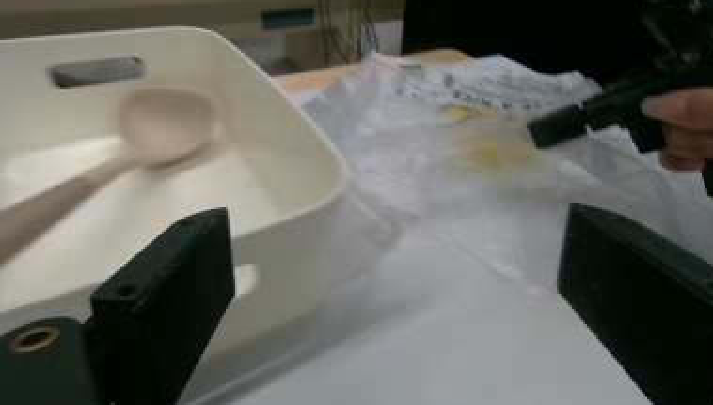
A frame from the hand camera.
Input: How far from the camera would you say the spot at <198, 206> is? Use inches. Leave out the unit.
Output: 12.6
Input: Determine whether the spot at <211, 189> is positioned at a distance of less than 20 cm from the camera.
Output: No.
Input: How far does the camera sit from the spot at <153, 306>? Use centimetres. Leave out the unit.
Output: 6.6
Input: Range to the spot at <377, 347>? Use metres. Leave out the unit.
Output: 0.242
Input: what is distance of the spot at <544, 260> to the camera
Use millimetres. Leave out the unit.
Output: 307
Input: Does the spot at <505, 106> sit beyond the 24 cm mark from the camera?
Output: Yes.
